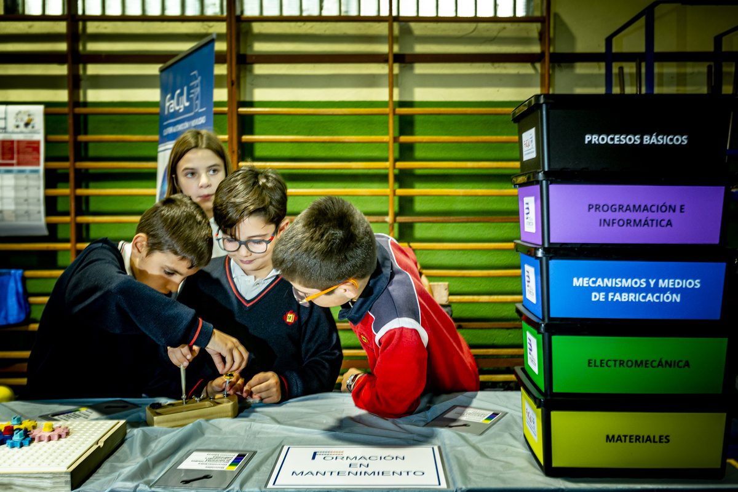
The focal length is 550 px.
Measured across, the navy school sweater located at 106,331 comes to 35.7 cm.
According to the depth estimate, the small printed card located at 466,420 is 100.5 cm from the camera.
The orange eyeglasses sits 105.3 cm from the camera.
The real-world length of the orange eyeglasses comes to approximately 13.0 cm.
